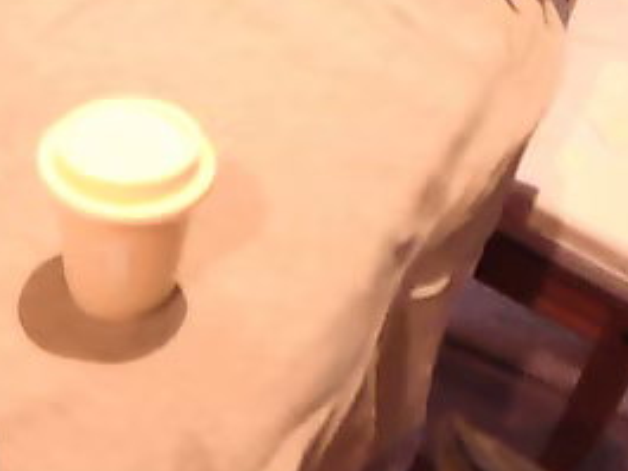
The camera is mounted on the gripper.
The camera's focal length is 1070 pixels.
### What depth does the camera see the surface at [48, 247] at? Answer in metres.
0.245 m from the camera.

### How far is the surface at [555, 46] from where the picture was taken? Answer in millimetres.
About 354 mm.

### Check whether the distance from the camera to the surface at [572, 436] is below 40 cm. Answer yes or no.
No

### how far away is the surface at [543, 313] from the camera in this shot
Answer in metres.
0.776 m.

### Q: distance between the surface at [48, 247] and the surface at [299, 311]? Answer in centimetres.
The distance is about 6.0 cm.

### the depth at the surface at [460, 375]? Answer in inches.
The camera is 51.1 in from the surface at [460, 375].

